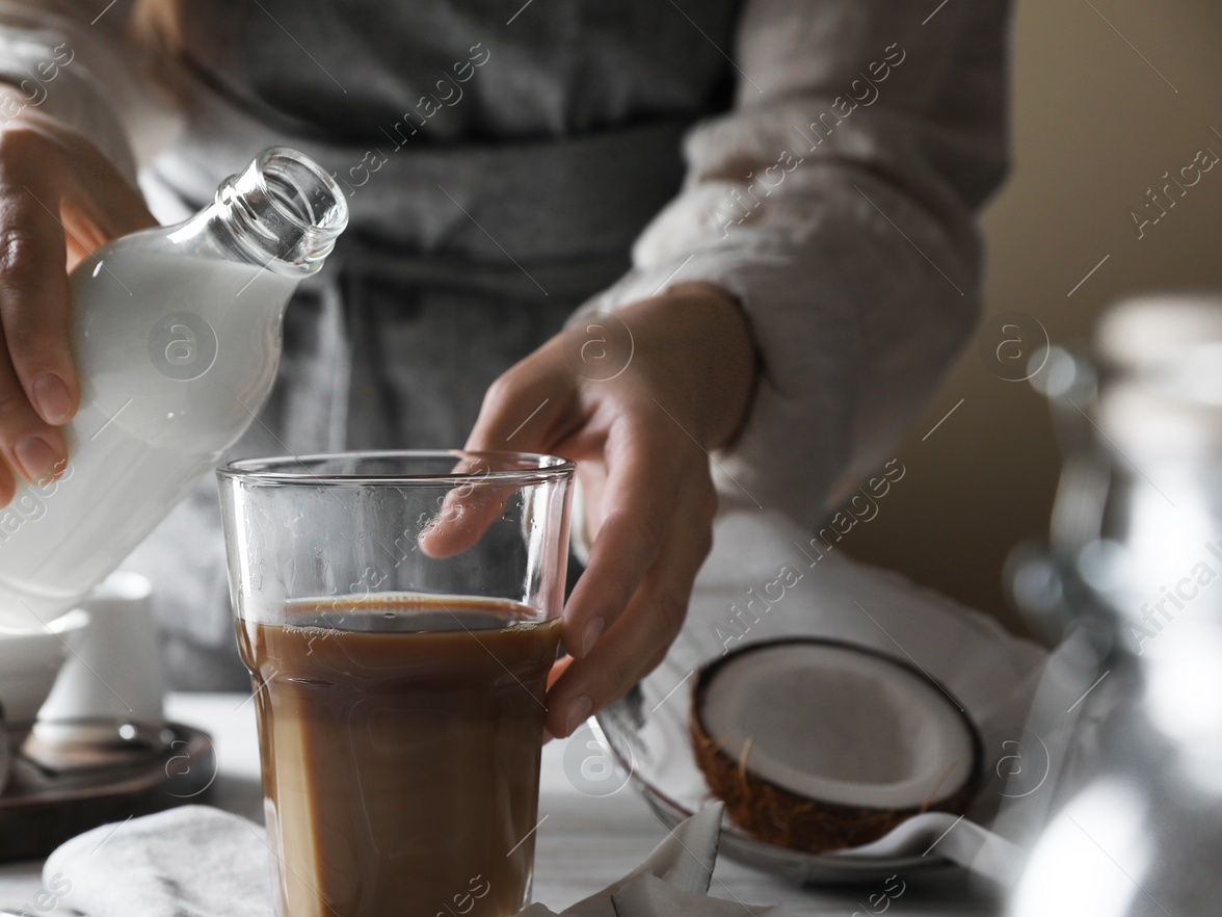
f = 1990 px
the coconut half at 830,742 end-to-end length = 4.4 inches
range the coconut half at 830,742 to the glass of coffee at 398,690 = 9.6 inches
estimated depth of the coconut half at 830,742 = 30.6 inches
